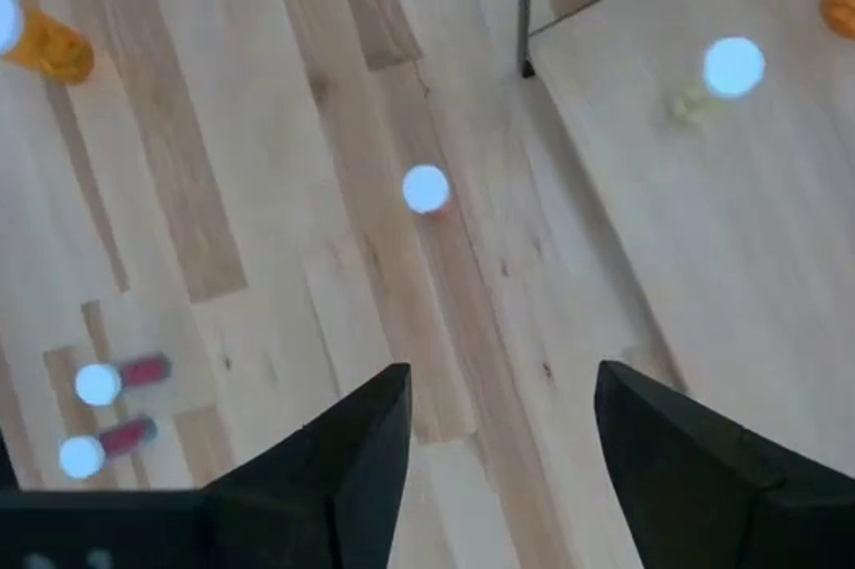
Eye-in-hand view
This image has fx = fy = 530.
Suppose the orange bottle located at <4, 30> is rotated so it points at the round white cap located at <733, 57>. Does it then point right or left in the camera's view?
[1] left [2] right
[2] right
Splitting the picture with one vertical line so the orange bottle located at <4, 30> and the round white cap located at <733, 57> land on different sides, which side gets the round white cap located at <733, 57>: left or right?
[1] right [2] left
[1] right
